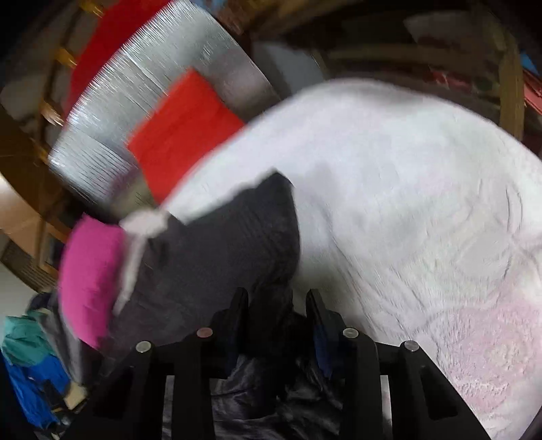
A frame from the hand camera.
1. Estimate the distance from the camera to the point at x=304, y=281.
177 millimetres, roughly.
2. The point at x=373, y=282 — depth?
Close to 142 millimetres.
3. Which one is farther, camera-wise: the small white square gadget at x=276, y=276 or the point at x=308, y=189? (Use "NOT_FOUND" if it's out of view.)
NOT_FOUND
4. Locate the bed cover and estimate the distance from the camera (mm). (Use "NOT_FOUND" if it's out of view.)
x=407, y=203, 155 millimetres
